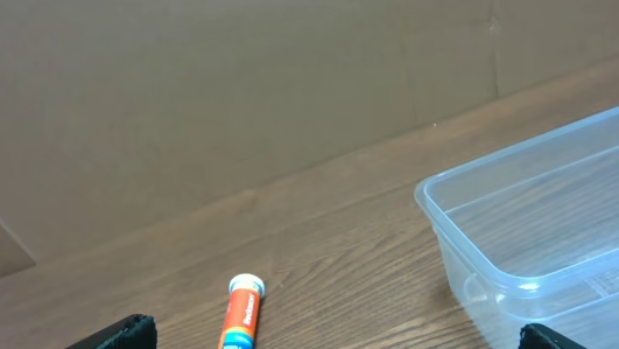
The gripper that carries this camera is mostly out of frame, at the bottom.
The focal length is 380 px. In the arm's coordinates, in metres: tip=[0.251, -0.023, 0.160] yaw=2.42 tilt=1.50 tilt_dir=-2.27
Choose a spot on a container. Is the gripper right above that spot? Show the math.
Container: pixel (569, 217)
Spot straight below the gripper: below the picture
Gap right in the picture: about 0.180 m
Gap up in the picture: about 0.233 m
Picture right, in the arm's axes = (cos(yaw), sin(yaw)) = (cos(2.42), sin(2.42)) = (-0.751, 0.661)
Picture up, in the arm's axes = (-sin(yaw), cos(yaw)) = (-0.661, -0.751)
Move = gap right * picture right + gap up * picture up = 0.180 * (-0.751, 0.661) + 0.233 * (-0.661, -0.751) = (-0.289, -0.056) m
Target = tip + move = (0.251, -0.023) + (-0.289, -0.056) = (-0.038, -0.079) m
Distance to move = sqrt((-0.289)^2 + (-0.056)^2) = 0.294 m
Lined up (within 0.02 m)? 0.294 >= 0.02, so no
